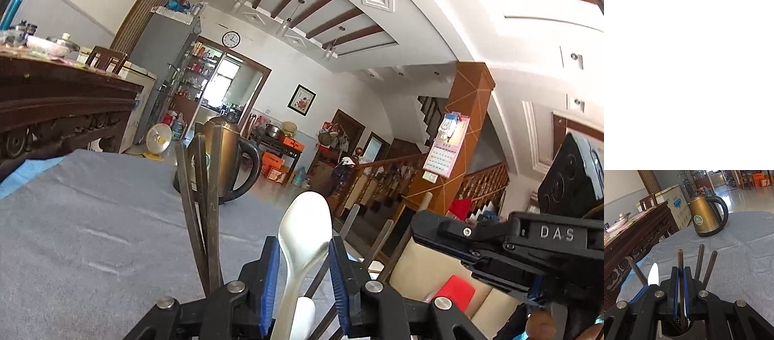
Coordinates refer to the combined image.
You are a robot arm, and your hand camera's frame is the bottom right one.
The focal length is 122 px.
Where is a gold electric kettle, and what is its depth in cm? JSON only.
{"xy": [705, 217], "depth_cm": 58.8}
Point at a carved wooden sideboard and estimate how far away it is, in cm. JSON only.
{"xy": [629, 245], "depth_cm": 65.8}
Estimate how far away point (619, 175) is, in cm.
186.8
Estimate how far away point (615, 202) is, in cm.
173.8
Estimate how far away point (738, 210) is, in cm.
230.6
